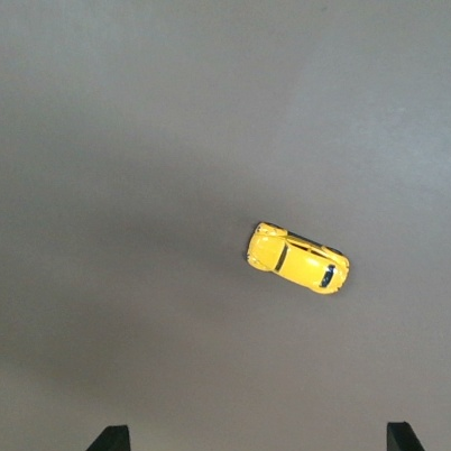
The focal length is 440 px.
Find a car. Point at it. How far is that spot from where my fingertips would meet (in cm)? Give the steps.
Where the fingertips would meet: pixel (260, 429), depth ≈ 16.4 cm
Car: pixel (297, 258), depth ≈ 42.3 cm
Forward = object depth − fingertip depth = 42.3 − 16.4 = 25.9 cm
Right of the fingertips ≈ 1.9 cm
Down from the fingertips ≈ -7.2 cm
Distance = √(forward² + right² + down²) = √(25.9² + 1.9² + (-7.2)²) = 26.9 cm
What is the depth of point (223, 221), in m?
0.471
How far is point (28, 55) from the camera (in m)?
0.434
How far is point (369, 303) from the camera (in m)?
0.476
